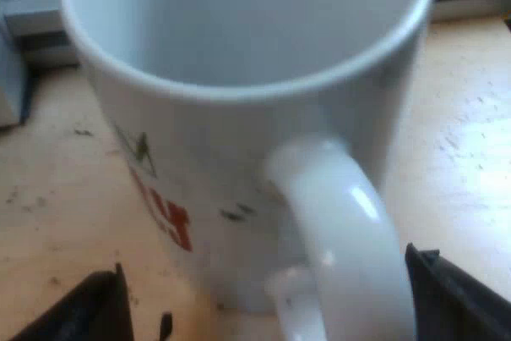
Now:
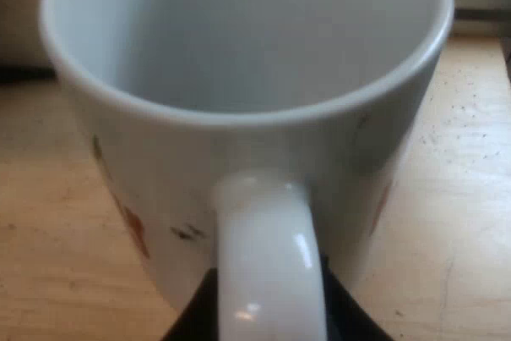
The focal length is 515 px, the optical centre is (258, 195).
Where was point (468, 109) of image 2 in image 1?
[486, 100]
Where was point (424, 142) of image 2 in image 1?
[441, 148]
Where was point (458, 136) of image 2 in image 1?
[482, 134]
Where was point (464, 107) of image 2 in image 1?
[481, 99]
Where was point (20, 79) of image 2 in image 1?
out of view
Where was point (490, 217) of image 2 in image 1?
out of view
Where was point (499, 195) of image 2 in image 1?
out of view
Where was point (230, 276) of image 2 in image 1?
moved
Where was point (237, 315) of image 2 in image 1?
moved
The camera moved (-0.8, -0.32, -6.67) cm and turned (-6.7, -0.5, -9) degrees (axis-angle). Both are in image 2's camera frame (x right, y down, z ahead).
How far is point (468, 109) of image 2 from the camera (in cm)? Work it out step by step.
Match in image 1: (486, 100)
Lens distortion: small
Without the rotation = (486, 100) rotated by (6.7, 0.5, 9) degrees = (514, 75)
Shift in x = 514 - 468 = 46 px
Pixels from centre = 514 - 258 = 256 px
Depth = (focal length * move right - pixels from centre * move ahead) / shift = (515 * (-0.8) - 256 * (-6.67)) / 46 = (-412 - (-1707.52)) / 46 = 1295.52 / 46 = 28.2 cm
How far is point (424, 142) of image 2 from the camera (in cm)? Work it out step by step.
Match in image 1: (441, 148)
Lens distortion: small
Without the rotation = (441, 148) rotated by (6.7, 0.5, 9) degrees = (459, 117)
Shift in x = 459 - 424 = 35 px
Pixels from centre = 459 - 258 = 201 px
Depth = (focal length * move right - pixels from centre * move ahead) / shift = (515 * (-0.8) - 201 * (-6.67)) / 35 = (-412 - (-1340.67)) / 35 = 928.67 / 35 = 26.5 cm
